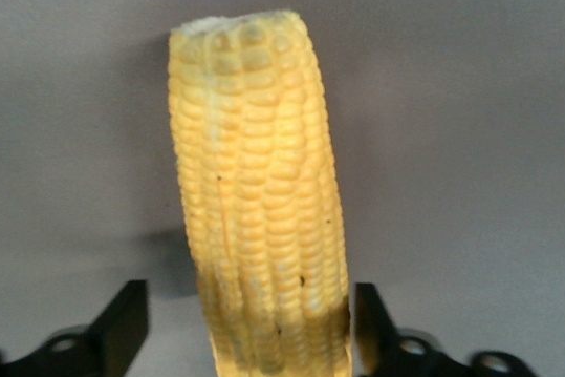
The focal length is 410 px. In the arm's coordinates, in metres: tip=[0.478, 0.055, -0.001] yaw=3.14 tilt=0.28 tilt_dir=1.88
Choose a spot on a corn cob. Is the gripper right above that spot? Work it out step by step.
Corn cob: pixel (260, 211)
Spot straight below the gripper: (254, 296)
Error right in the picture: about 0.002 m
Error up in the picture: about 0.062 m
Picture right, in the arm's axes = (cos(yaw), sin(yaw)) = (cos(3.14), sin(3.14)) = (-1.000, 0.002)
Picture up, in the arm's axes = (-sin(yaw), cos(yaw)) = (-0.002, -1.000)
Move = error right * picture right + error up * picture up = 0.002 * (-1.000, 0.002) + 0.062 * (-0.002, -1.000) = (-0.002, -0.062) m
New position = tip + move = (0.478, 0.055) + (-0.002, -0.062) = (0.476, -0.007) m
Distance to move = sqrt((-0.002)^2 + (-0.062)^2) = 0.062 m
Lined up (within 0.02 m)? 0.062 >= 0.02, so no
